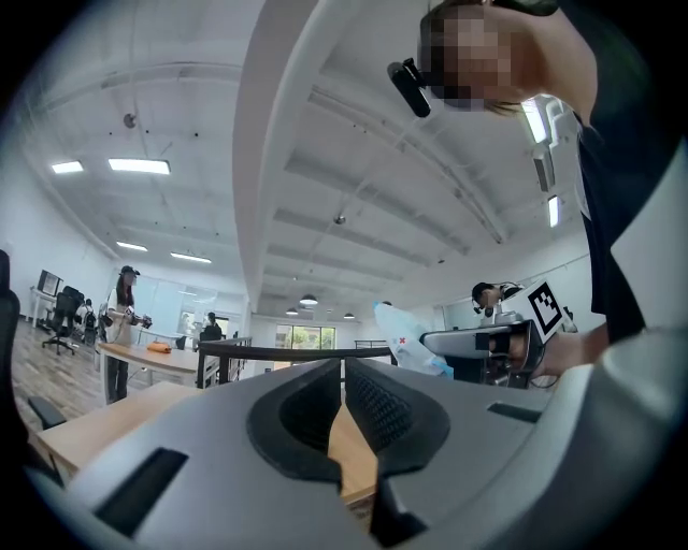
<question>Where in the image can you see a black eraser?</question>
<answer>not in this picture</answer>
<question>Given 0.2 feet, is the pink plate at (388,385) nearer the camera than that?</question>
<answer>pink plate not visible</answer>
<question>Where in the image can you see a packet?</question>
<answer>(414,342)</answer>
